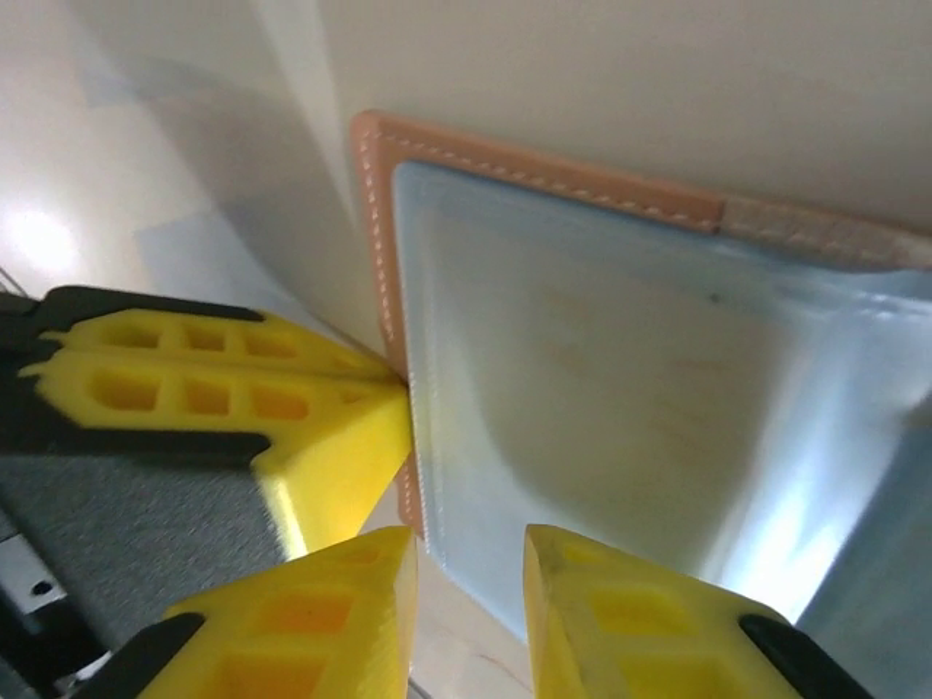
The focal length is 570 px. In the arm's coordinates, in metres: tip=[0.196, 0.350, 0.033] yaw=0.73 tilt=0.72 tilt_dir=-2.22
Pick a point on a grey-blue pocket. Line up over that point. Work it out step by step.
Grey-blue pocket: pixel (612, 395)
Spot straight below the gripper: (514, 511)
Gap right in the picture ≈ 0.014 m
Gap up in the picture ≈ 0.035 m
Picture right, in the arm's axes = (cos(yaw), sin(yaw)) = (cos(0.73), sin(0.73)) = (0.745, 0.667)
Picture up, in the arm's axes = (-sin(yaw), cos(yaw)) = (-0.667, 0.745)
Move = gap right · picture right + gap up · picture up = 0.014 · (0.745, 0.667) + 0.035 · (-0.667, 0.745) = (-0.013, 0.035) m
Goal = tip + move = (0.196, 0.350) + (-0.013, 0.035) = (0.183, 0.385) m
Distance to move = √((-0.013)² + 0.035²) = 0.037 m
Lined up to begin with (within 0.02 m)? 0.037 ≥ 0.02, so no
